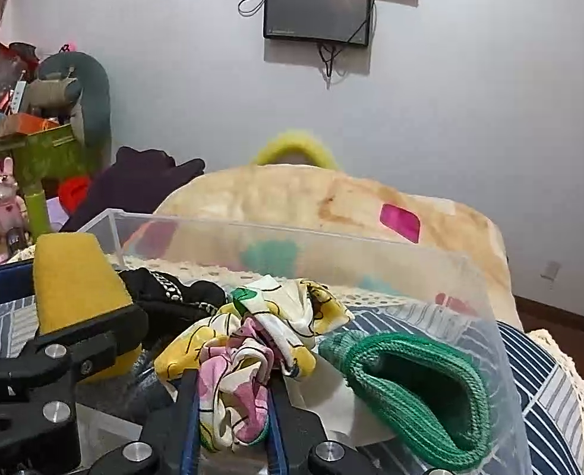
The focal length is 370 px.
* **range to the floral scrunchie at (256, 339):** 12.0 centimetres.
